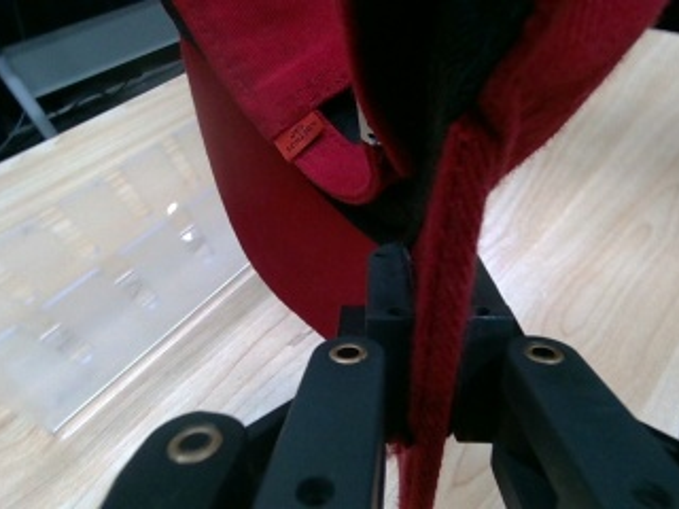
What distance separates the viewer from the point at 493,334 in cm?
7.7

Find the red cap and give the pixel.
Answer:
(274, 213)

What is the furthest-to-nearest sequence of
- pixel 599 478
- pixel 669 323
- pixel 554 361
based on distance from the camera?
pixel 669 323 → pixel 554 361 → pixel 599 478

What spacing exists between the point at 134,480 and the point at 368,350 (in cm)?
3.5

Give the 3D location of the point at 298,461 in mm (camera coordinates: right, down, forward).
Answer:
(-5, 23, 52)

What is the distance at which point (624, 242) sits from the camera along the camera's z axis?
0.313 m

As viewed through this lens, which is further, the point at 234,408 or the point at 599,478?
the point at 234,408

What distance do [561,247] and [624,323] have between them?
0.232 ft

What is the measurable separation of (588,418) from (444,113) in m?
0.044

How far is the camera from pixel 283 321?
14.46 inches

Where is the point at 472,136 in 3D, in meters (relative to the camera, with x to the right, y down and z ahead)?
(0.018, -0.016, 0.060)

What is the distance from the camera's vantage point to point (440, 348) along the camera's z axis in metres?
0.072

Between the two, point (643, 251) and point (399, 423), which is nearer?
point (399, 423)

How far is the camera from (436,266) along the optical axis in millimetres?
69

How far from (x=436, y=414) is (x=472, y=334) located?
0.015 metres

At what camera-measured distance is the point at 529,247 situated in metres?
0.326

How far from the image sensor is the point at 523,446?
71 millimetres

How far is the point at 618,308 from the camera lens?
279mm
